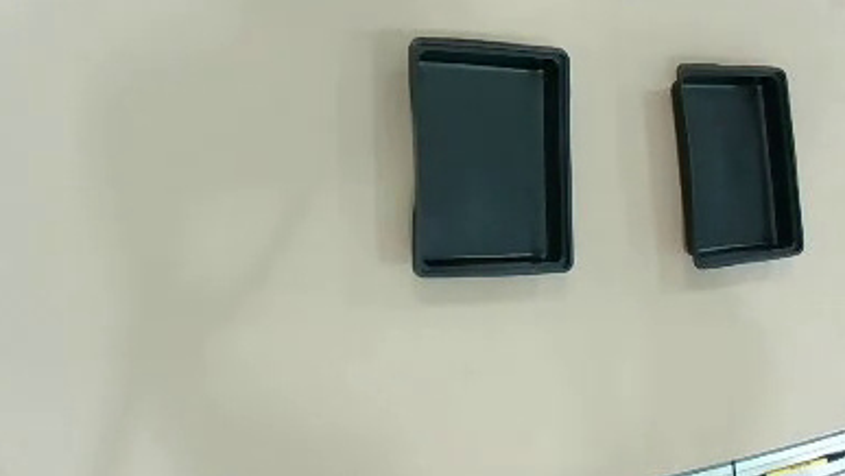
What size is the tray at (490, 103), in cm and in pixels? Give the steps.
Physical size ≈ 19.0 cm
Edge pixels: (488, 43), (492, 274)
Size in the image = √((492 - 488)² + (274 - 43)²) = 231 px
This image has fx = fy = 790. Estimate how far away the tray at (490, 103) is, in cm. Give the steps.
Distance = focal length × physical size / size in the image = 790 × 19.0 / 231 = 65.0 cm
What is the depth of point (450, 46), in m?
0.617
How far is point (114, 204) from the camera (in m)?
0.549
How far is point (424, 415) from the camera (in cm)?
64.4
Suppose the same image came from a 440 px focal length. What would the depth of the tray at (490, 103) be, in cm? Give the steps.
Distance = focal length × physical size / size in the image = 440 × 19.0 / 231 = 36.2 cm
